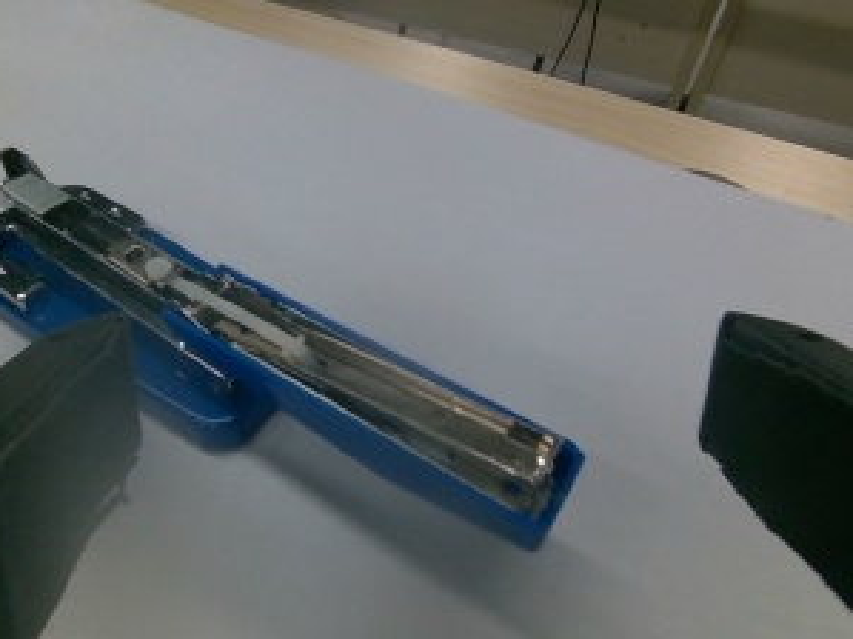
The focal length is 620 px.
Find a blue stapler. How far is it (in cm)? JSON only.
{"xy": [243, 358], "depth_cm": 16.1}
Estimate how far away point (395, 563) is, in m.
0.154
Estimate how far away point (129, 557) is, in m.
0.154
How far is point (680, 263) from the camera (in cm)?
23.5
